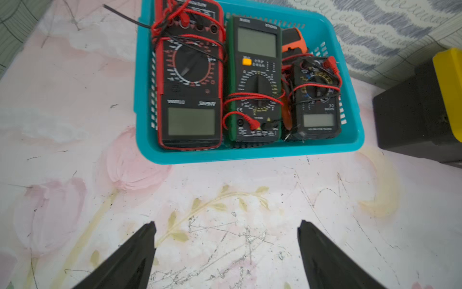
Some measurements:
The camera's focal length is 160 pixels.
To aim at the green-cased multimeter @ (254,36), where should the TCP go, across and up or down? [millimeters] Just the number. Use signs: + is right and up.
(39, 108)
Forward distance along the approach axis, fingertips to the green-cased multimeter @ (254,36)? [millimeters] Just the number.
213
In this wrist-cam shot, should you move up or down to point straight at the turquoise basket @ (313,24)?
up
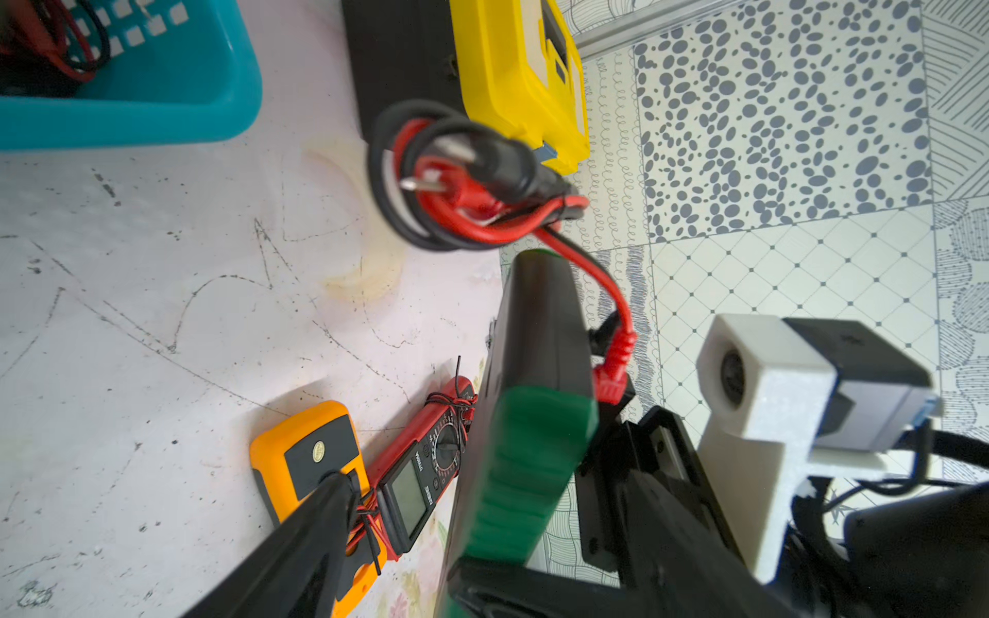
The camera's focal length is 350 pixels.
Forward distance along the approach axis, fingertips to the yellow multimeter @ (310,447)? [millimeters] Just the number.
118
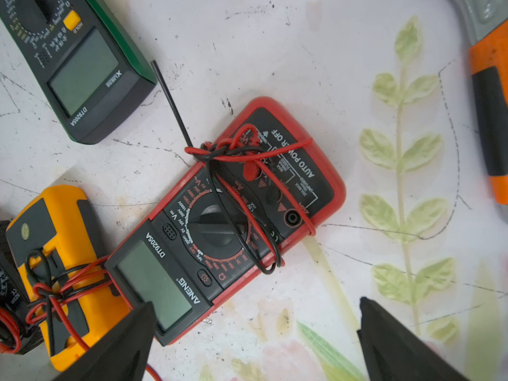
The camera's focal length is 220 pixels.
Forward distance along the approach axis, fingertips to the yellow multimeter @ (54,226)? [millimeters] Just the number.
85
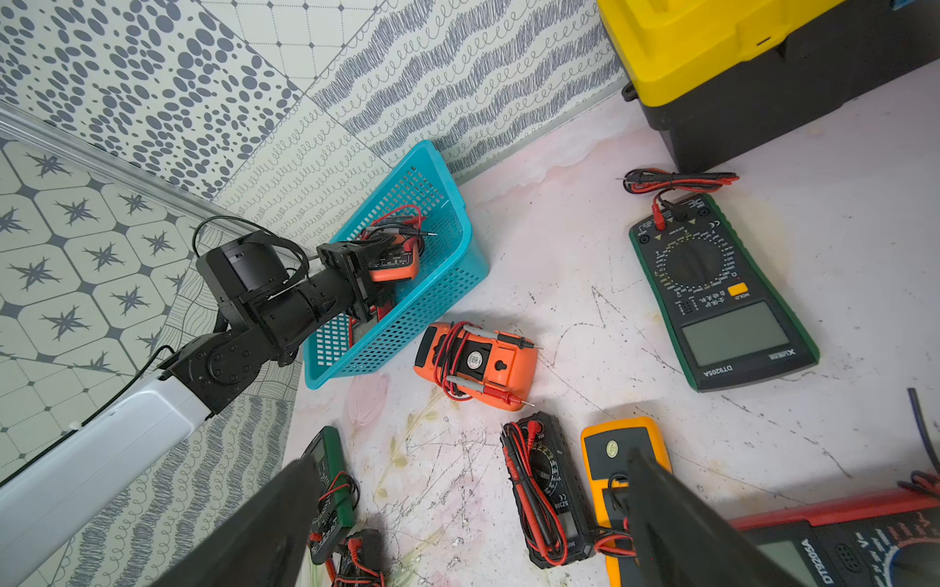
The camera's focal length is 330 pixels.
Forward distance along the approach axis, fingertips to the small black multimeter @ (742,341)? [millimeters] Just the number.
162
